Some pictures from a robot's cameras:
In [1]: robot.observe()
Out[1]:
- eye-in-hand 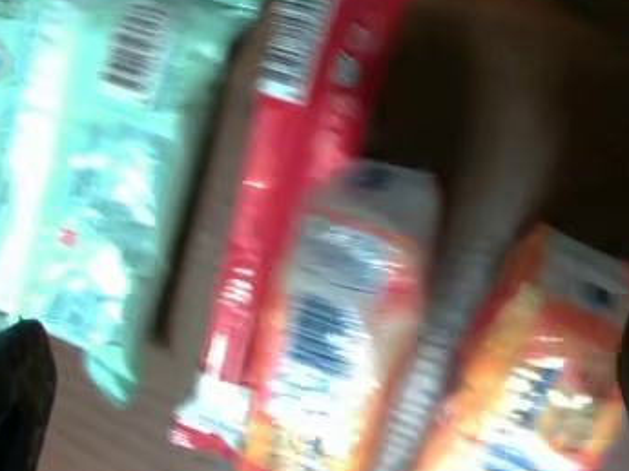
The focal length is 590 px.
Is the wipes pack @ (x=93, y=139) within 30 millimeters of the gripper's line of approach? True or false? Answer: False.
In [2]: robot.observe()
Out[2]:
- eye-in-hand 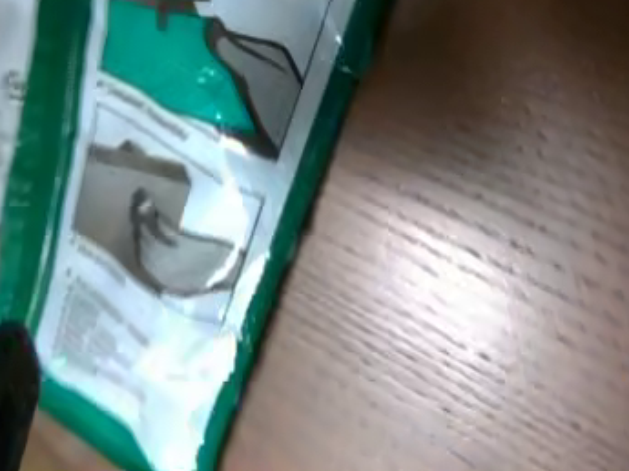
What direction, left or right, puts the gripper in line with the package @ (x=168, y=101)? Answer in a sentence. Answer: To line up with the package @ (x=168, y=101), the gripper must shift left.
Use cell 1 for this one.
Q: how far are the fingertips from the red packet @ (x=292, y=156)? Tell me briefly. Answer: The red packet @ (x=292, y=156) lies roughly 73 millimeters from the fingertips.
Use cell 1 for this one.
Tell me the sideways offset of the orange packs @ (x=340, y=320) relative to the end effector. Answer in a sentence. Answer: Laterally, the orange packs @ (x=340, y=320) lie away from the gripper tips by 3 millimeters right.
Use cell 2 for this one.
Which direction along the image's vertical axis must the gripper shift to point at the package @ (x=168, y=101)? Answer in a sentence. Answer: To be aimed dead at the package @ (x=168, y=101), I should move in my camera view up.
